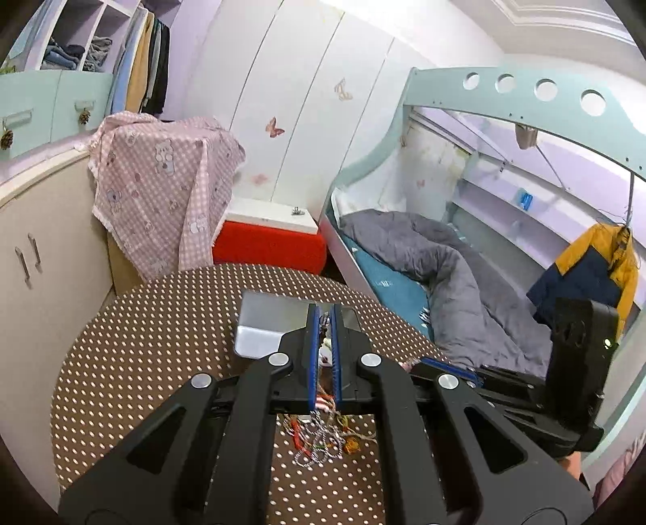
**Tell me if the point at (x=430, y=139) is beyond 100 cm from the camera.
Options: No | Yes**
Yes

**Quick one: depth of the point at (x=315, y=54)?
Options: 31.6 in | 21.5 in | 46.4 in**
46.4 in

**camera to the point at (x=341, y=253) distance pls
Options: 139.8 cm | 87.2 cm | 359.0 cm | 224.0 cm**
139.8 cm

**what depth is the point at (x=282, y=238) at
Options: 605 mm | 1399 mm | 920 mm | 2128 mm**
1399 mm

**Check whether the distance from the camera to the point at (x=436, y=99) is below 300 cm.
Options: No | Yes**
Yes

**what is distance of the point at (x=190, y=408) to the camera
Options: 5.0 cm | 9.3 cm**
5.0 cm

